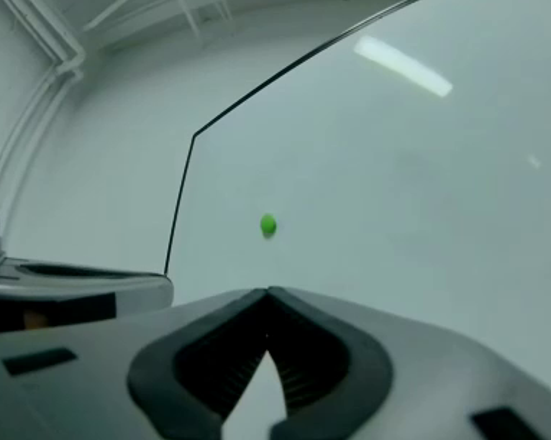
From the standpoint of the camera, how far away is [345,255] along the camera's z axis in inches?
9.81

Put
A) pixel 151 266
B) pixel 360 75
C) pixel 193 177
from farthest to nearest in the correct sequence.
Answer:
pixel 151 266 > pixel 193 177 > pixel 360 75

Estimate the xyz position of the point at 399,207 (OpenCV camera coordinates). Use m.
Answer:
(0.133, -0.009, 0.219)

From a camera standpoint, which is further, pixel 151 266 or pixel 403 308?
pixel 151 266

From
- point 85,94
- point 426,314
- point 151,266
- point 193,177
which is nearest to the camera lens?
point 426,314

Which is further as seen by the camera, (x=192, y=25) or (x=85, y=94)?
(x=85, y=94)

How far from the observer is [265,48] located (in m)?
1.32

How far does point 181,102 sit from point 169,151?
0.41 m

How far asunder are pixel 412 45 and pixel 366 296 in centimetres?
35.3

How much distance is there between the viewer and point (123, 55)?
1.77 metres

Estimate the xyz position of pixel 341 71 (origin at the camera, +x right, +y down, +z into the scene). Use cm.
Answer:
(11.9, -25.4, 31.4)

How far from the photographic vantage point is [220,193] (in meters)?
0.47

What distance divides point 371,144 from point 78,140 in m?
2.30

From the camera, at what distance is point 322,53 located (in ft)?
1.17

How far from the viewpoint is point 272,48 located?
51.58 inches

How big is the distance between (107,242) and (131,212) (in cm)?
24.8

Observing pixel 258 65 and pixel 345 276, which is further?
pixel 258 65

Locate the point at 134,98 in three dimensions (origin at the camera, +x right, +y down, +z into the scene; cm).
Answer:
(-119.4, -97.2, 143.2)

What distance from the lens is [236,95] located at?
4.010 feet

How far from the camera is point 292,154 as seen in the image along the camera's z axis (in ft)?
1.14

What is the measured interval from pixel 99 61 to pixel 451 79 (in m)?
3.25

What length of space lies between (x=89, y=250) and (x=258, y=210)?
1.37m

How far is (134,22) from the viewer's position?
136.6 cm
